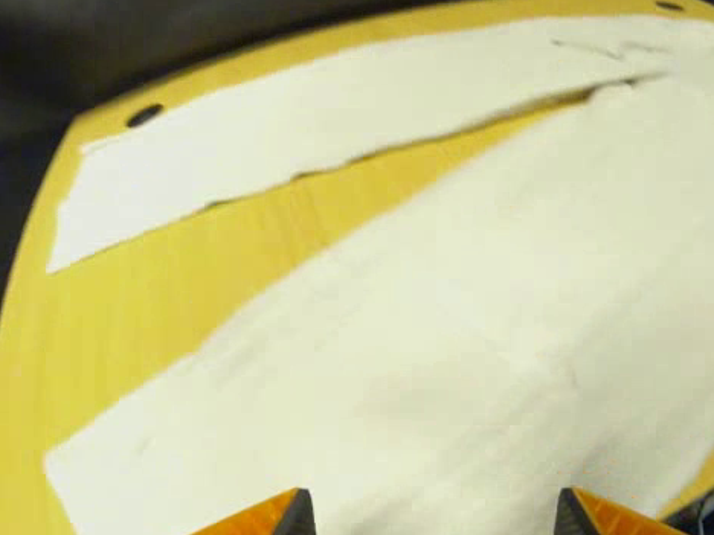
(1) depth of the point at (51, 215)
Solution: Its depth is about 39.2 cm.
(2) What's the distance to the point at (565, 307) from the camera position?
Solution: I'd say 21.7 cm.
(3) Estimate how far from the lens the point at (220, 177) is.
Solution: It's roughly 36.8 cm from the lens.
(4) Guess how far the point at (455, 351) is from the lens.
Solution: Roughly 21.3 cm.
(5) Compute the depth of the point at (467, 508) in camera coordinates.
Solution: 16.3 cm from the camera.
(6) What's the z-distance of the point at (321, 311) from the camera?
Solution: It's about 24.5 cm away.
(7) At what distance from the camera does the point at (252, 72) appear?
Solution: Depth: 52.5 cm.
